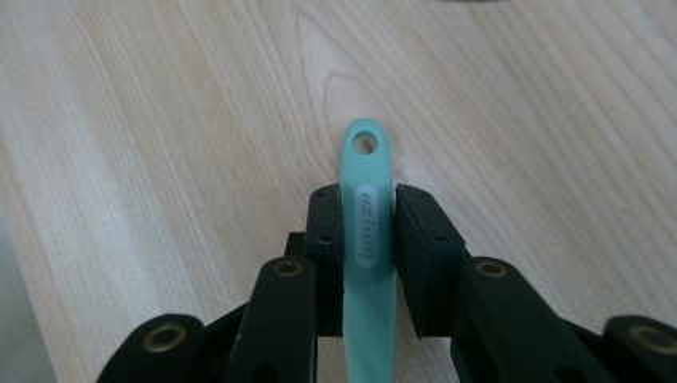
I want to know how far the spot at (165, 283) is from the teal handle at (366, 157). It comes to 7.9 cm.
Compute the depth of the teal handle at (366, 157) in camera coordinates. 9.4 cm, roughly.
the depth at the spot at (320, 216)? Depth: 8.2 cm.
